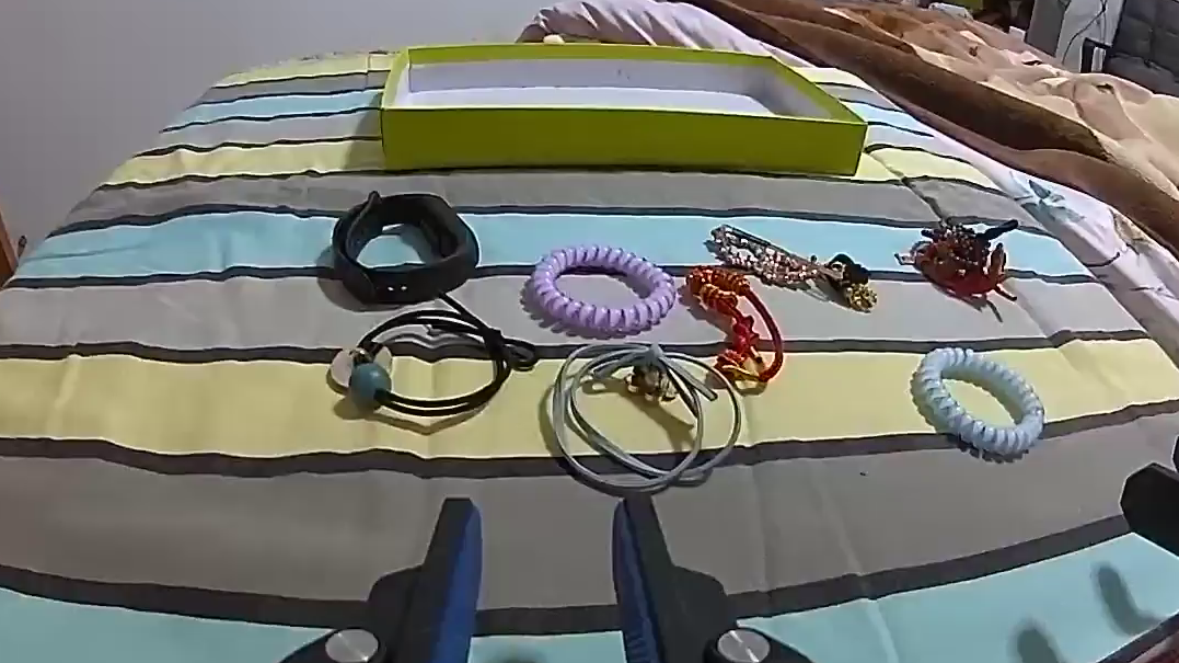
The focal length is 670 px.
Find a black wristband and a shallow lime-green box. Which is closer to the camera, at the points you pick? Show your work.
Black wristband: at (391, 285), depth ≈ 24.4 cm
Shallow lime-green box: at (483, 112), depth ≈ 32.6 cm
Compare the depths: 24.4 < 32.6
Closer to the camera: black wristband
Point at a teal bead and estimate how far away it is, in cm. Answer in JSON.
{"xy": [367, 384], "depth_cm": 19.9}
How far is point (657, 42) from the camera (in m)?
0.729
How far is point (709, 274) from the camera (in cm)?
26.0
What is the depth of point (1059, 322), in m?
0.253
